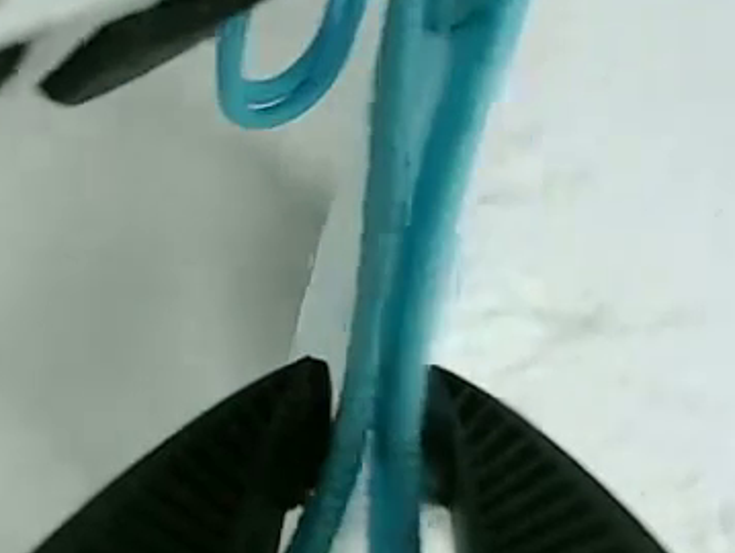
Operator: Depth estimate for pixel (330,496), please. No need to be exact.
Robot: 13cm.
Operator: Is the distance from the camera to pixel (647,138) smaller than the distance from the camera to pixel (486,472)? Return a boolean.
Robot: False
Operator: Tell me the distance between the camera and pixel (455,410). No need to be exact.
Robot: 13cm.
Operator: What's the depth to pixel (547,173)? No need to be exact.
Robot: 34cm.
